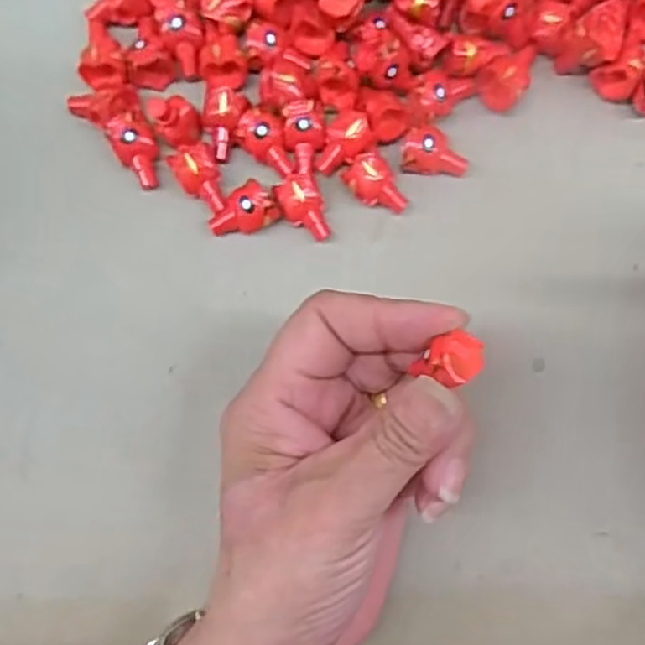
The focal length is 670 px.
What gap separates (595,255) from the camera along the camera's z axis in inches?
10.25

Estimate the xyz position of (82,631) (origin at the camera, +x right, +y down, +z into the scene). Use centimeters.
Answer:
(-9.5, 12.4, 25.8)

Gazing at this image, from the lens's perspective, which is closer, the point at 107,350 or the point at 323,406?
the point at 323,406

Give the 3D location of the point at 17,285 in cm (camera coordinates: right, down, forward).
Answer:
(-11.8, -1.1, 27.9)

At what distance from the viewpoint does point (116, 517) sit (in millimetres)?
263

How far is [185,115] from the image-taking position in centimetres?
26.8

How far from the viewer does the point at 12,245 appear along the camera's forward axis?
11.03 inches

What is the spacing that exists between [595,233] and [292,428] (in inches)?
5.67

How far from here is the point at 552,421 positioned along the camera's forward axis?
25.2 centimetres

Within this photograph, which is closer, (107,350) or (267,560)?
(267,560)

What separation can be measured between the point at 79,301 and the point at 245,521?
0.410 ft

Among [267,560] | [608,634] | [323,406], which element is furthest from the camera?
[608,634]

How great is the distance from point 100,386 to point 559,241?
0.186m

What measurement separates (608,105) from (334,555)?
8.05 inches

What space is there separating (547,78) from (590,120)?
0.92 inches

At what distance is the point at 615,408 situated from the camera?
250 millimetres

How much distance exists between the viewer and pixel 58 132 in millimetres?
292

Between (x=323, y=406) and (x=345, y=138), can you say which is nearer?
(x=323, y=406)

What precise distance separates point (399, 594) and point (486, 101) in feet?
0.634

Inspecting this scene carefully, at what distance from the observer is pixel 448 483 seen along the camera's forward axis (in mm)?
205

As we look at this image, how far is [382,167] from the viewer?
26.3cm

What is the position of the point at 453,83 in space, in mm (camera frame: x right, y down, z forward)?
(51, -86, 271)

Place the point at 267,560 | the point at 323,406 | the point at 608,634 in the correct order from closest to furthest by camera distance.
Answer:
the point at 267,560
the point at 323,406
the point at 608,634
